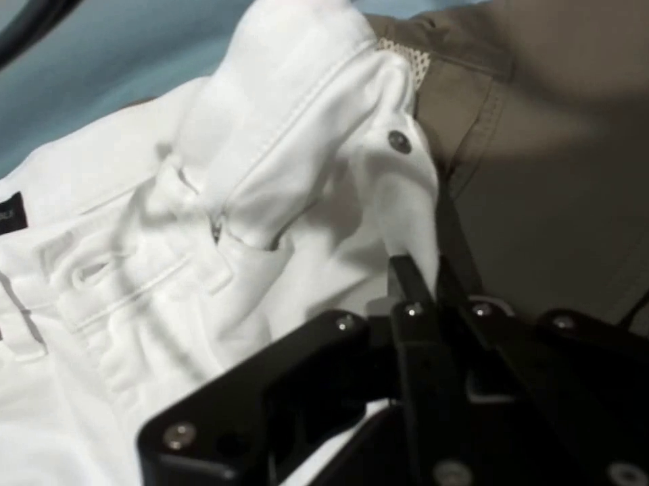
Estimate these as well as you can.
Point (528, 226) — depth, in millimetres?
194 mm

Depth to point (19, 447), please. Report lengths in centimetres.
23.6 cm

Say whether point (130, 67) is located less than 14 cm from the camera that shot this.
nope

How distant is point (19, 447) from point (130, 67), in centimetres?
19.5 cm

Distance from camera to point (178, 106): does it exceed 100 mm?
yep

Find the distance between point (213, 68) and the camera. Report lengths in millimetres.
249 mm

